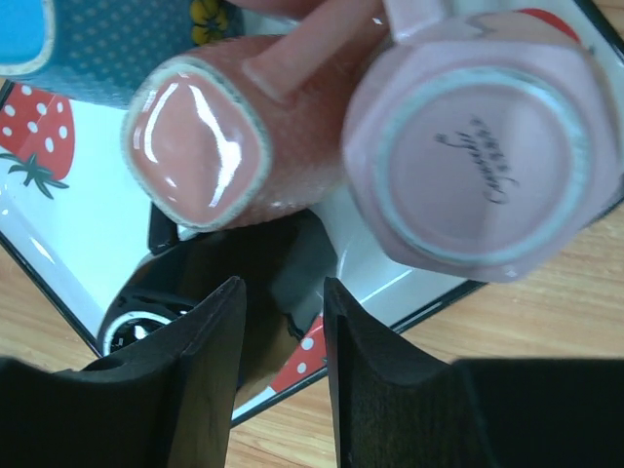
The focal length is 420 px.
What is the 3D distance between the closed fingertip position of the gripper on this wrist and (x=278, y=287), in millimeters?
32

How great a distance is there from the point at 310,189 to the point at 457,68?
73mm

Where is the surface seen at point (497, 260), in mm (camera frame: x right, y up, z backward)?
(46, -7, -105)

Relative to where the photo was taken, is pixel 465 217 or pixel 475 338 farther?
pixel 475 338

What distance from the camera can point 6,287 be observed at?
344mm

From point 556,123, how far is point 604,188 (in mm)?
19

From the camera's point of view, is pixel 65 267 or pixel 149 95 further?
pixel 65 267

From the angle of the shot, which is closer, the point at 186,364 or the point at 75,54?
the point at 186,364

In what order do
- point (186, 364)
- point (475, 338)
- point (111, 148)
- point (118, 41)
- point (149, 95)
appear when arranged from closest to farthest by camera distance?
point (186, 364), point (149, 95), point (118, 41), point (475, 338), point (111, 148)

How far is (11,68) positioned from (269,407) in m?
0.23

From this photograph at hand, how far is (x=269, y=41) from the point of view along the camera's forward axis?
14.6 centimetres

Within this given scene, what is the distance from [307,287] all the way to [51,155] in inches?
8.20

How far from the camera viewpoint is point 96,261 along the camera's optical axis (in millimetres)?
299

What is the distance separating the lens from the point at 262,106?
0.402 ft

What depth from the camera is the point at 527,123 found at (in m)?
0.09

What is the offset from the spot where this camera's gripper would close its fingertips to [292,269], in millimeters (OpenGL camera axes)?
(1, 2, -43)

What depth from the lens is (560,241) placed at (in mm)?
99

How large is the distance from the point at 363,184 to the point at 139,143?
0.08 meters

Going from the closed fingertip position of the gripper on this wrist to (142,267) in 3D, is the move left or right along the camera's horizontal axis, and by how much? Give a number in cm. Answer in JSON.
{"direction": "left", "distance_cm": 5.6}

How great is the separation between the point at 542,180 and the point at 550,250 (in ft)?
0.06

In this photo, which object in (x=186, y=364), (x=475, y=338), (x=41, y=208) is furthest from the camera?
(x=41, y=208)

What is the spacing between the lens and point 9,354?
372mm

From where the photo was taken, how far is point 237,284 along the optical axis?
0.13 m

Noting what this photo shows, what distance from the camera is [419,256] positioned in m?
0.11

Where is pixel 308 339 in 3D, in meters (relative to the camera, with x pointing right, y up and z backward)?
(-0.002, -0.066, -0.264)

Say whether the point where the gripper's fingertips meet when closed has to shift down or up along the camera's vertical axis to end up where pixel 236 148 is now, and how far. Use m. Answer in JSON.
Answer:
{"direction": "up", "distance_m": 0.044}

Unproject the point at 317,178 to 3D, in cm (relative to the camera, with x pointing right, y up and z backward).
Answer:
(0.2, 2.0, -15.3)
